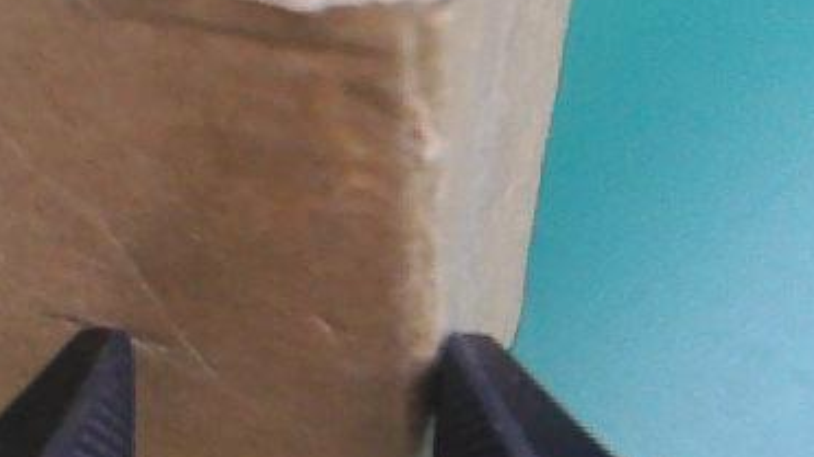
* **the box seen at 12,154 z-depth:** 0.11 m
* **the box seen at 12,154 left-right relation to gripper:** Left
